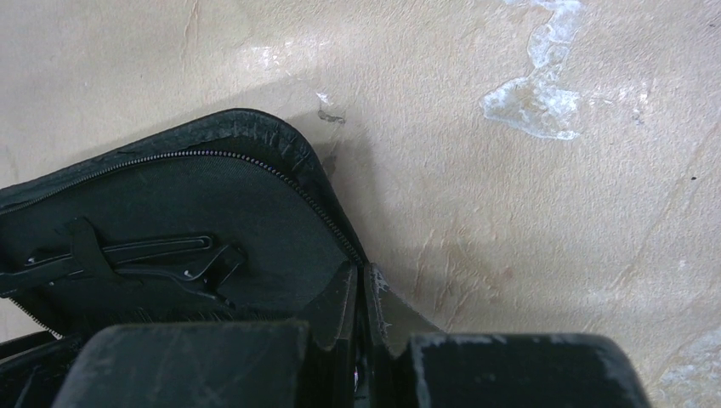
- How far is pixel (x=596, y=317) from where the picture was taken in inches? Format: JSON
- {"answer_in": 5.2}
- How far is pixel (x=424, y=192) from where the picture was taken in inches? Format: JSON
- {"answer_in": 5.7}
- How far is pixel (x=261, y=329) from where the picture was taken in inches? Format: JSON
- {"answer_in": 1.3}
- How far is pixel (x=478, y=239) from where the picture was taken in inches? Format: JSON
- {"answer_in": 5.6}
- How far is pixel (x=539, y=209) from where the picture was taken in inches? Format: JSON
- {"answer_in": 5.2}
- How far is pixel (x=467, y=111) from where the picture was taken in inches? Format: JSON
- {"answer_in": 5.3}
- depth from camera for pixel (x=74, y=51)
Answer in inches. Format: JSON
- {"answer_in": 7.8}
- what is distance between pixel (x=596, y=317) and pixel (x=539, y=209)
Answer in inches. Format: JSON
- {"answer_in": 1.7}
